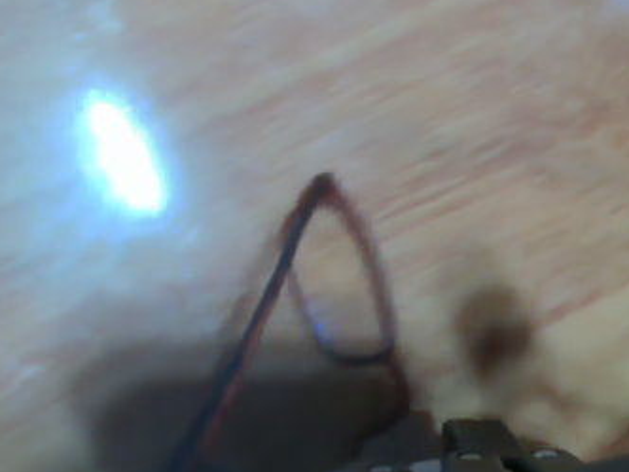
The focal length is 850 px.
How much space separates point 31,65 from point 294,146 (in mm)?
78

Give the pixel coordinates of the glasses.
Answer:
[317, 287]

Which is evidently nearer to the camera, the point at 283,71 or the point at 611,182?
the point at 283,71

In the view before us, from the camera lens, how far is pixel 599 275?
11.01 inches

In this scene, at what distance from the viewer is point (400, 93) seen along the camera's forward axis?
26.6cm

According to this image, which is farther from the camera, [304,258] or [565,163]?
[565,163]

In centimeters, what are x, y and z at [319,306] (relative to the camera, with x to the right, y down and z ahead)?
(0.1, 2.1, 25.8)

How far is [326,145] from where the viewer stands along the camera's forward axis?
261mm

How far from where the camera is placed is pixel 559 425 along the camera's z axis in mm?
275

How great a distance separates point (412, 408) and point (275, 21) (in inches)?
4.92

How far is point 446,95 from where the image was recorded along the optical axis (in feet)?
0.89

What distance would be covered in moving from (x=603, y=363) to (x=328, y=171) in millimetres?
111

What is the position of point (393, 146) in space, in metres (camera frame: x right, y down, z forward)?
(0.024, -0.028, 0.265)

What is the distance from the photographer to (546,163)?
0.908 feet

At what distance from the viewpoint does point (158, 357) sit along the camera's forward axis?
24.7cm

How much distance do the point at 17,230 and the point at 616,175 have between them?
0.616 ft

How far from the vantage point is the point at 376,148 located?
264 mm
